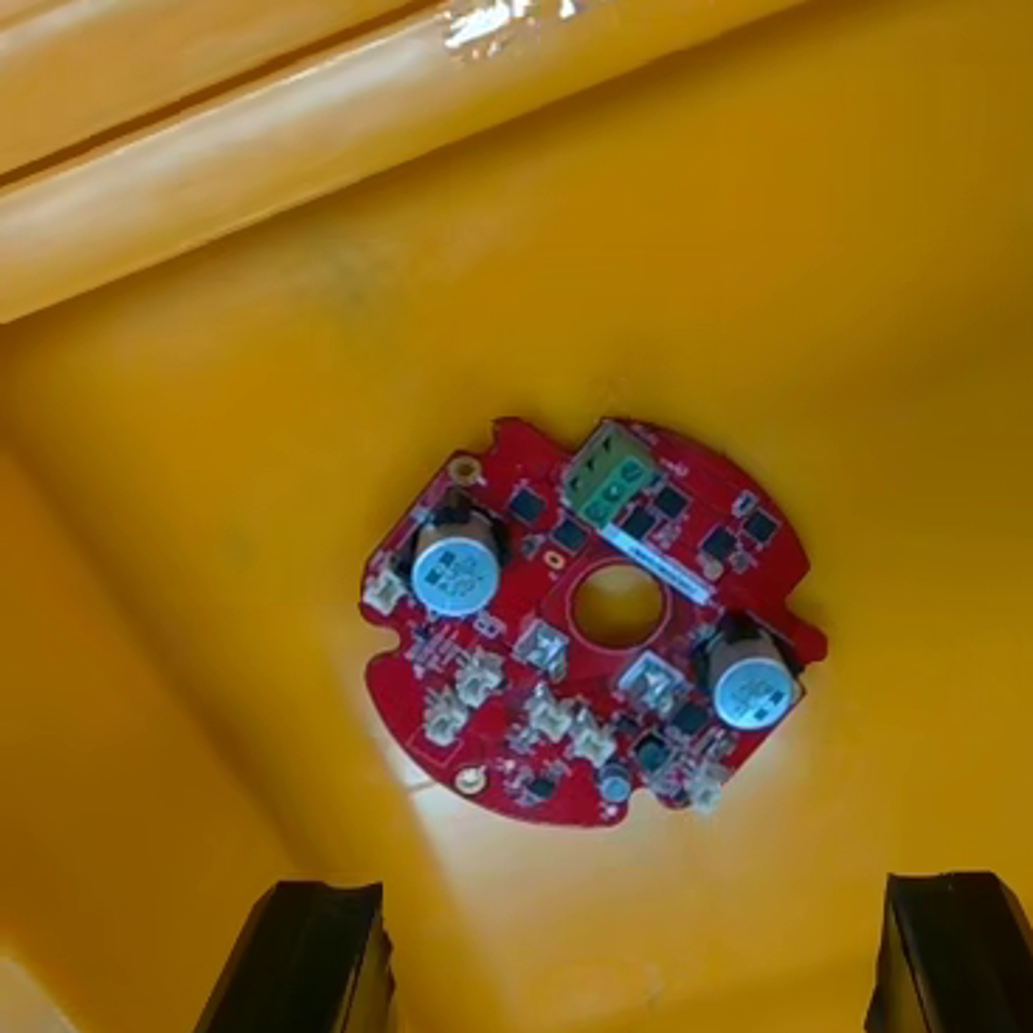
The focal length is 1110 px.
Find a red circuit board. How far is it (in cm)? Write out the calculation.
Location: (710, 544)
Edge pixels: (451, 787), (724, 458)
Size in pixels = √((724 - 451)² + (787 - 458)²) = 428 px
True size ≈ 9.0 cm
Depth = focal length × true size / size in pixels = 1110 × 9.0 / 428 = 23.3 cm
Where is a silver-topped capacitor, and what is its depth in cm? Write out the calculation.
Location: (448, 569)
Edge pixels: (440, 522), (471, 615)
Size in pixels = √((471 - 440)² + (615 - 522)²) = 98 px
True size ≈ 1.8 cm
Depth = focal length × true size / size in pixels = 1110 × 1.8 / 98 = 20.4 cm
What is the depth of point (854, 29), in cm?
18.8
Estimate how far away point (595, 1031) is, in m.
0.289
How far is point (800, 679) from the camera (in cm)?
24.3
